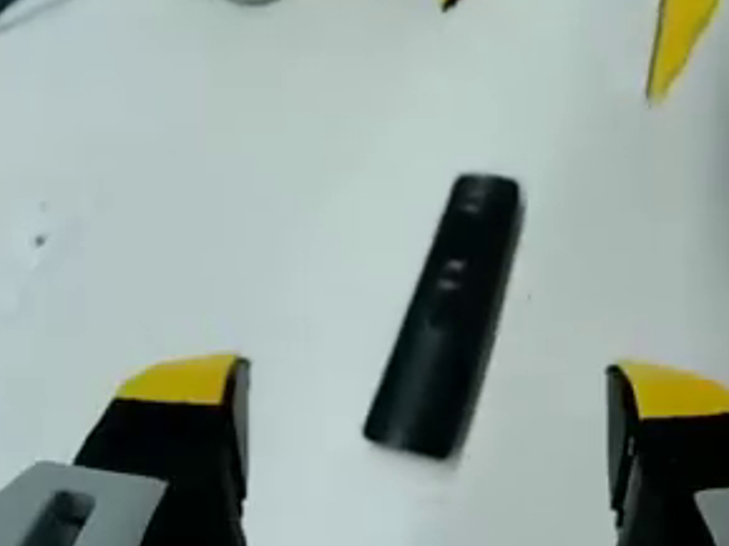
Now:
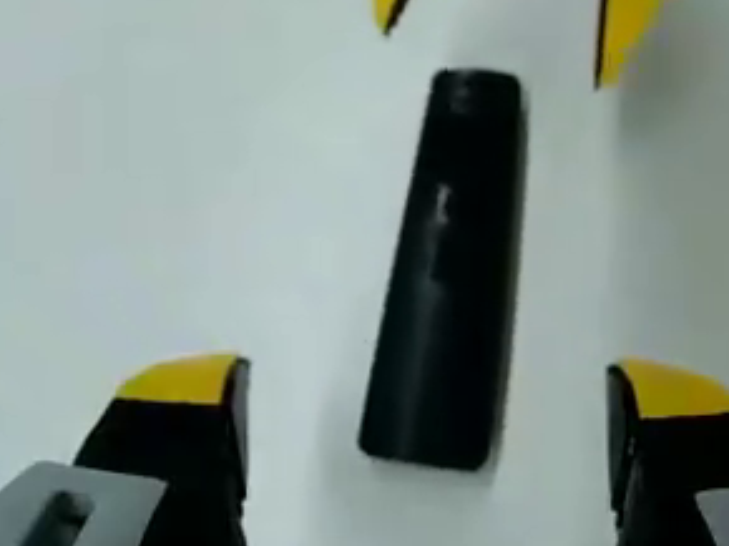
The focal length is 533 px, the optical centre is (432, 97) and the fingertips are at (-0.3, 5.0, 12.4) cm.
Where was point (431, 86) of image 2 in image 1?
[454, 185]
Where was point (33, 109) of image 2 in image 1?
[130, 168]
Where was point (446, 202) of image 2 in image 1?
[452, 271]
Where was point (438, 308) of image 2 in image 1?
[435, 339]
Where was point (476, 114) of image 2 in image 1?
[483, 205]
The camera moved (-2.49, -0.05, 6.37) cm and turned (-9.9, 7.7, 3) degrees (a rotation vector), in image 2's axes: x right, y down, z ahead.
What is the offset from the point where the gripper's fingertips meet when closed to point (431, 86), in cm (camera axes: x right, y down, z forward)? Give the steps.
Same point in image 1: (454, 185)
Lens distortion: small
With the camera's turn undone = (454, 185) rotated by (9.9, -7.7, -3) degrees = (384, 93)
Shift in x = 384 - 431 = -47 px
Pixels from centre = 384 - 432 = -48 px
Depth = (focal length · move right - pixels from centre · move ahead) / shift = (533 · (-2.49) - (-48) · 6.37) / (-47) = (-1327.17 - (-305.76)) / (-47) = -1021.41 / (-47) = 21.7 cm
Right of the camera = (x - centre x) · depth / focal length = (431 - 432) · 21.7 / 533 = 0.0 cm
Down from the camera = (y - centre y) · depth / focal length = (86 - 97) · 21.7 / 533 = -0.4 cm
Offset = (right, down, depth) - fingertips = (0.0, -0.4, 21.7) - (-0.3, 5.0, 12.4) = (0.3, -5.4, 9.3) cm
Between the fingers? no
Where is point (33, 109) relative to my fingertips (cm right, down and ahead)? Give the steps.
Same point in image 1: (130, 168)
Lens distortion: too large to triangulate
Depth by eye ≈ 24.3 cm
Right of the camera ≈ -22.9 cm
Down from the camera ≈ 0.7 cm
Offset = (right, down, depth) - fingertips = (-22.9, 0.7, 24.3) - (-0.3, 5.0, 12.4) = (-22.6, -4.3, 11.9) cm
Between the fingers? no
